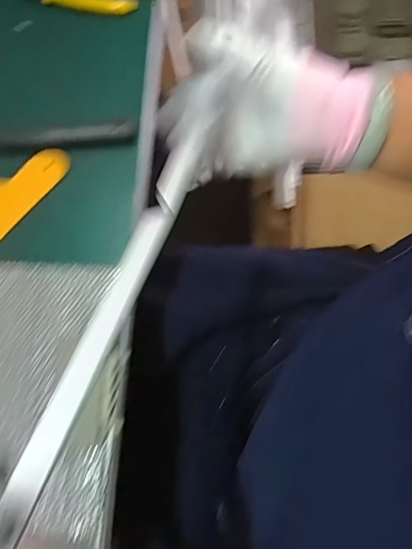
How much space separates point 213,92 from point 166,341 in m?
0.266

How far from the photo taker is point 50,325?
37.2cm

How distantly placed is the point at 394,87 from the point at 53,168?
12.17 inches

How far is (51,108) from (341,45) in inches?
21.99

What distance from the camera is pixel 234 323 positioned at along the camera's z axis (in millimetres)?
432

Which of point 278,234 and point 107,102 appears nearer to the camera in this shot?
point 107,102

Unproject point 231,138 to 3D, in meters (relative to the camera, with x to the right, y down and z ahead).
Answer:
(0.021, -0.107, 0.322)

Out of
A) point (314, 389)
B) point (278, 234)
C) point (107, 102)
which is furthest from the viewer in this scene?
point (278, 234)

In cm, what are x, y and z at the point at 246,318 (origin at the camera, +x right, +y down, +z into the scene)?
(4.2, 4.3, 42.7)

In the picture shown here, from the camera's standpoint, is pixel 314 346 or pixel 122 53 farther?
pixel 122 53

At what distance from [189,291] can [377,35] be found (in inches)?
26.44

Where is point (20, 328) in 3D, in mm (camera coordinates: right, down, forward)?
(-154, 44, 376)

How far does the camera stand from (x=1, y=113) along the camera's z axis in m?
0.544

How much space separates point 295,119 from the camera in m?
0.294

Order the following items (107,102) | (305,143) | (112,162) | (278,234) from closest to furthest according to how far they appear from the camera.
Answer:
(305,143) → (112,162) → (107,102) → (278,234)

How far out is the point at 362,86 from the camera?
27.9 cm

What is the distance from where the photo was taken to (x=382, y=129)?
0.286 m

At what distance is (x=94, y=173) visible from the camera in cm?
42.2

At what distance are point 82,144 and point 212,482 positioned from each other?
325mm

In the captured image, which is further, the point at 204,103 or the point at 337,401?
the point at 204,103

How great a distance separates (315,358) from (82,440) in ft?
0.610

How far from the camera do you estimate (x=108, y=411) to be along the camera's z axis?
349 mm

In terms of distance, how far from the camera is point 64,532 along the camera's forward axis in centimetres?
32.6
